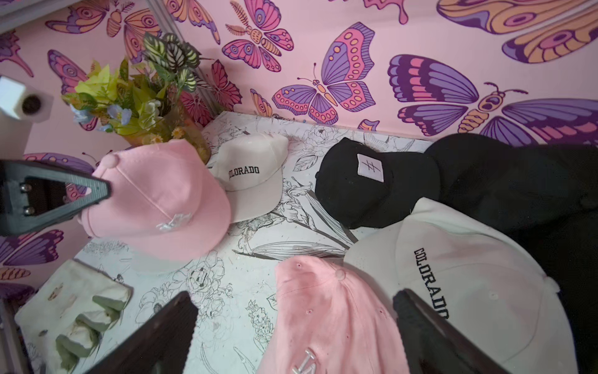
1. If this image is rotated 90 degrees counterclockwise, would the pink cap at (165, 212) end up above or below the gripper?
below
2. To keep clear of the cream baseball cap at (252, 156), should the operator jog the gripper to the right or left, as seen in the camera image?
right
